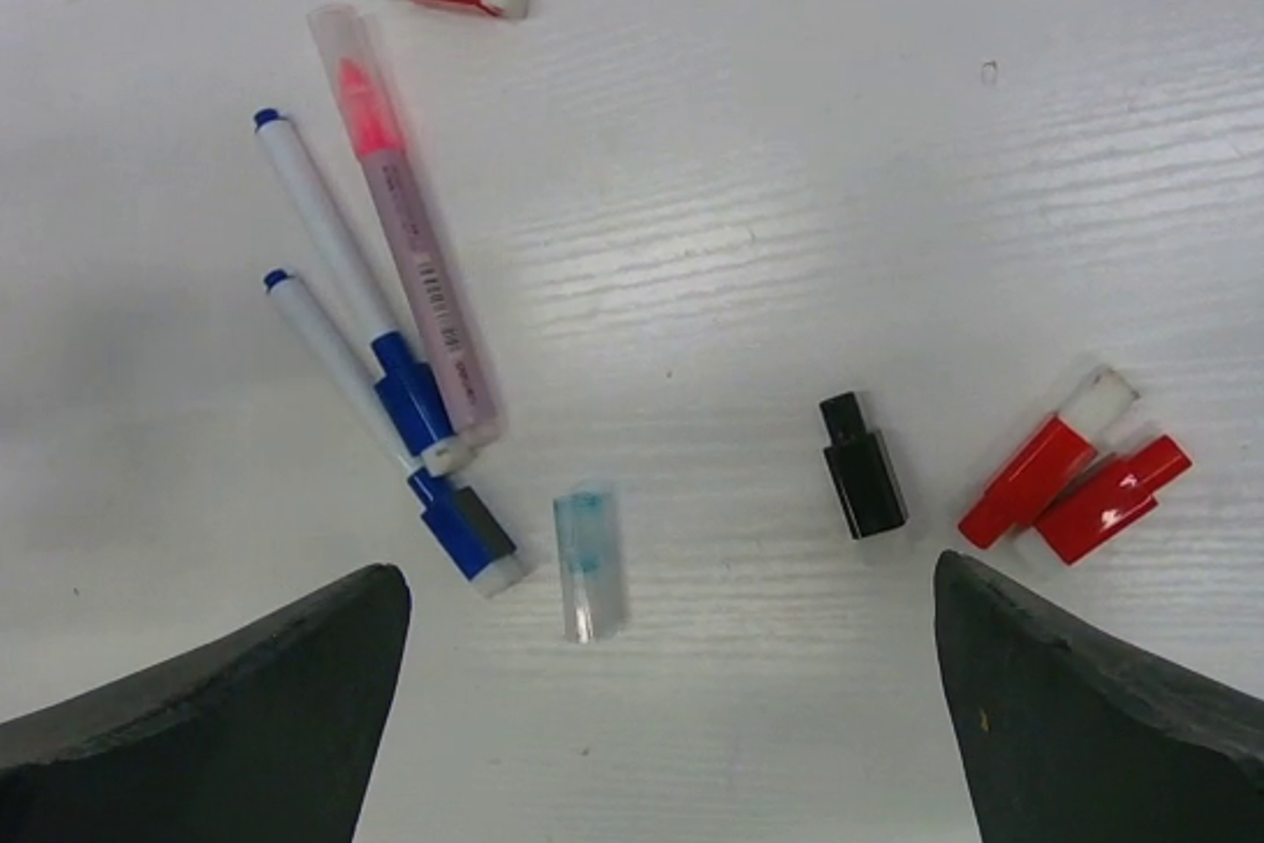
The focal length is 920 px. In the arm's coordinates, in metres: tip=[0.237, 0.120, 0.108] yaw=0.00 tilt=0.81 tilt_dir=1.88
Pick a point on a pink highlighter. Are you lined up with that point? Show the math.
Pink highlighter: pixel (341, 40)
Going straight down, the gripper lands at: (782, 506)
Offset right in the image ≈ -0.114 m
Offset up in the image ≈ 0.121 m
Image right, in the arm's axes = (cos(yaw), sin(yaw)) = (cos(0.00), sin(0.00)) = (1.000, 0.000)
Image up, in the arm's axes = (-sin(yaw), cos(yaw)) = (0.000, 1.000)
Move = offset right × image right + offset up × image up = -0.114 × (1.000, 0.000) + 0.121 × (0.000, 1.000) = (-0.114, 0.121) m
Target = tip + move = (0.237, 0.120) + (-0.114, 0.121) = (0.123, 0.241) m
Length of the move = √((-0.114)² + 0.121²) = 0.166 m
Lined up (within 0.02 m)? 0.166 ≥ 0.02, so no
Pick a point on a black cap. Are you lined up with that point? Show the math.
Black cap: pixel (862, 471)
Going straight down, the gripper lands at: (782, 506)
Offset right in the image ≈ 0.021 m
Offset up in the image ≈ 0.010 m
Image right, in the arm's axes = (cos(yaw), sin(yaw)) = (cos(0.00), sin(0.00)) = (1.000, 0.000)
Image up, in the arm's axes = (-sin(yaw), cos(yaw)) = (0.000, 1.000)
Move = offset right × image right + offset up × image up = 0.021 × (1.000, 0.000) + 0.010 × (0.000, 1.000) = (0.021, 0.010) m
Target = tip + move = (0.237, 0.120) + (0.021, 0.010) = (0.258, 0.130) m
Length of the move = √(0.021² + 0.010²) = 0.023 m
Lined up (within 0.02 m)? 0.023 ≥ 0.02, so no
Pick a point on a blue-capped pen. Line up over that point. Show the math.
Blue-capped pen: pixel (454, 515)
Going straight down, the gripper lands at: (782, 506)
Offset right in the image ≈ -0.086 m
Offset up in the image ≈ -0.004 m
Image right, in the arm's axes = (cos(yaw), sin(yaw)) = (cos(0.00), sin(0.00)) = (1.000, 0.000)
Image up, in the arm's axes = (-sin(yaw), cos(yaw)) = (0.000, 1.000)
Move = offset right × image right + offset up × image up = -0.086 × (1.000, 0.000) + (-0.004) × (0.000, 1.000) = (-0.086, -0.004) m
Target = tip + move = (0.237, 0.120) + (-0.086, -0.004) = (0.151, 0.116) m
Length of the move = √((-0.086)² + (-0.004)²) = 0.086 m
Lined up already (within 0.02 m)? 0.086 ≥ 0.02, so no
